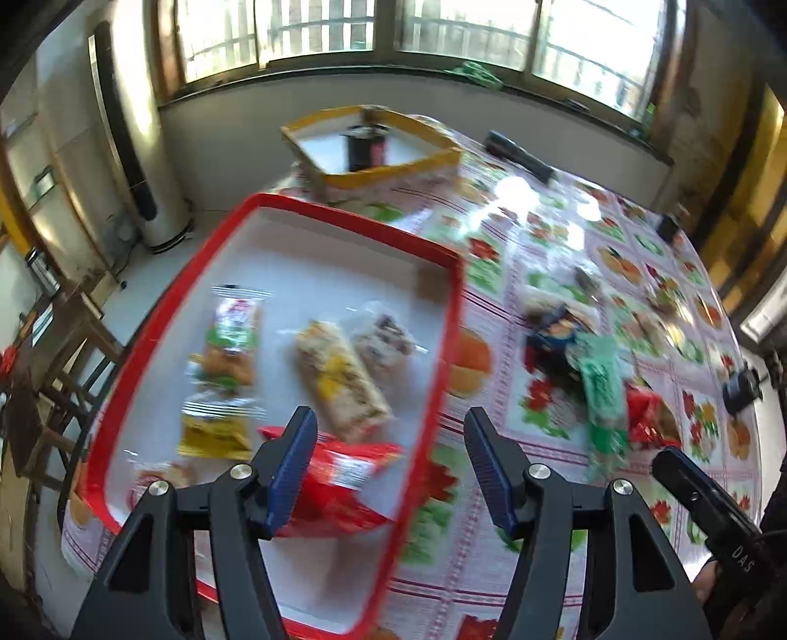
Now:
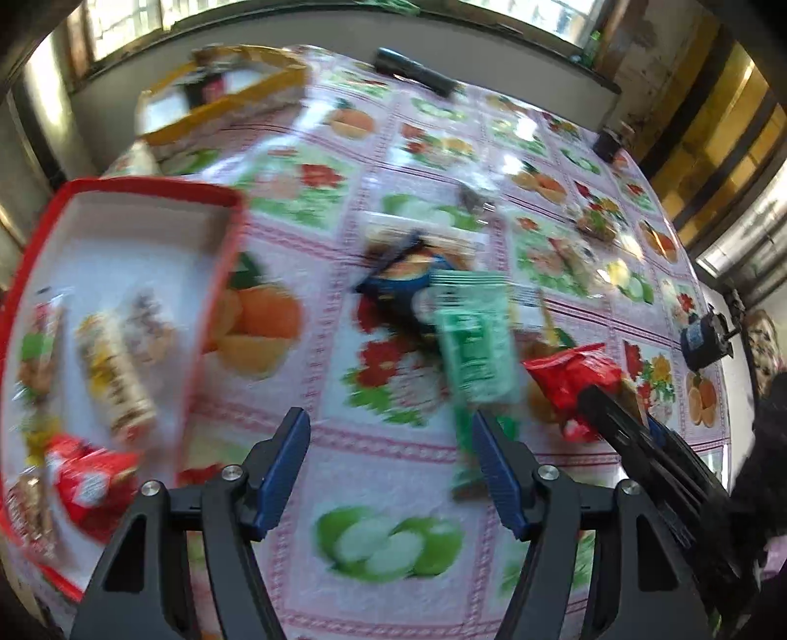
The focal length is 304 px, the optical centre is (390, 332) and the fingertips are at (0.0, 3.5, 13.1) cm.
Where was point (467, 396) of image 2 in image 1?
[601, 418]
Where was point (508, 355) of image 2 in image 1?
[621, 393]
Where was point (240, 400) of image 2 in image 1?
[452, 412]
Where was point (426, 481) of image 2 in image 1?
[570, 477]
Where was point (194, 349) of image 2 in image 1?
[434, 369]
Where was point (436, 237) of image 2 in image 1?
[572, 309]
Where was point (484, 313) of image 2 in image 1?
[605, 364]
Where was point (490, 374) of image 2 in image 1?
[614, 404]
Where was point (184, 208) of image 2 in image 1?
[394, 253]
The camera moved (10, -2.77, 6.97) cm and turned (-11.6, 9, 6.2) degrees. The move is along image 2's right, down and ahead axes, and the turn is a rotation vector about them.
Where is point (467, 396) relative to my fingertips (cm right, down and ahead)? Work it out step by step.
Match in image 1: (601, 418)
Lens distortion: too large to triangulate
Estimated depth ~ 15.9 cm
Right of the camera ~ 4.2 cm
Down from the camera ~ 3.5 cm
From the fingertips = (right, down, depth) - fingertips = (4.2, 3.5, 15.9) - (0.0, 3.5, 13.1) = (4.2, 0.0, 2.8) cm
Between the fingers? no
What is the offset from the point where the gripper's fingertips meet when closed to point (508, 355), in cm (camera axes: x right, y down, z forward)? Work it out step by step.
Match in image 1: (621, 393)
Lens distortion: too large to triangulate
Estimated depth ~ 16.8 cm
Right of the camera ~ 6.9 cm
Down from the camera ~ 1.3 cm
From the fingertips = (right, down, depth) - fingertips = (6.9, 1.3, 16.8) - (0.0, 3.5, 13.1) = (6.9, -2.2, 3.7) cm
Between the fingers? no
